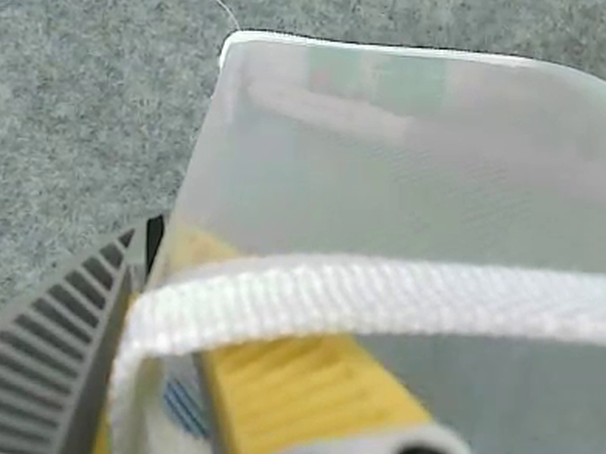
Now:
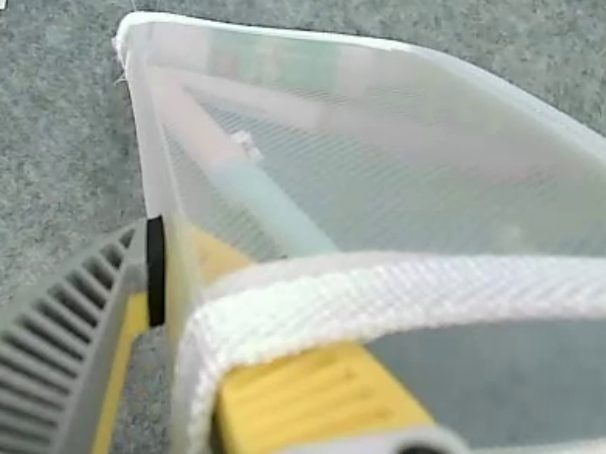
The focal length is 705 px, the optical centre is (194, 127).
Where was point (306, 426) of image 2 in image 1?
on the gripper
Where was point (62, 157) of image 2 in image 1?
out of view
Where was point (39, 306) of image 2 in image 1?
on the gripper
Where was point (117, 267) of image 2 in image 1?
on the gripper
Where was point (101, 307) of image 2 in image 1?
on the gripper
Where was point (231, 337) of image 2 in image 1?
moved
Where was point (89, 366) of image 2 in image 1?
on the gripper
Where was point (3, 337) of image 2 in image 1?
on the gripper
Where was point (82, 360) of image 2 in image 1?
on the gripper
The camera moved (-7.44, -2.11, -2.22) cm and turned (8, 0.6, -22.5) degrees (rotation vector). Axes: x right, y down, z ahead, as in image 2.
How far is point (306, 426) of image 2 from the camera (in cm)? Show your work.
In image 1: it moves with the camera, so can't triangulate
Depth ≈ 8.1 cm
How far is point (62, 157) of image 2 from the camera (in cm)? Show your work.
In image 1: out of view, so can't triangulate
Depth ≈ 27.4 cm
